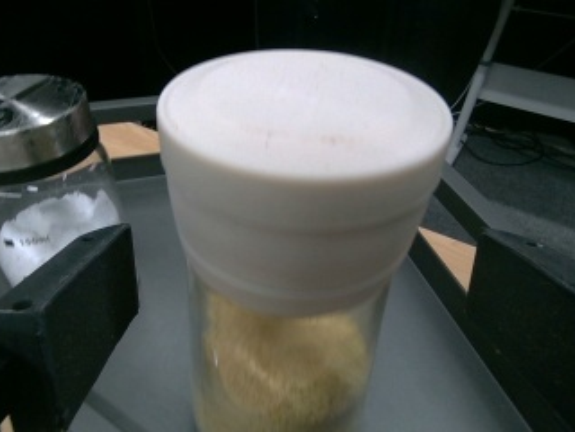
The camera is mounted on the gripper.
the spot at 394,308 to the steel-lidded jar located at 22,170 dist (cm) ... 19
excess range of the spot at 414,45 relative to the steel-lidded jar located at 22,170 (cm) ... 171
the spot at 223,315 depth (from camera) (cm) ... 10
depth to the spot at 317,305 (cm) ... 8
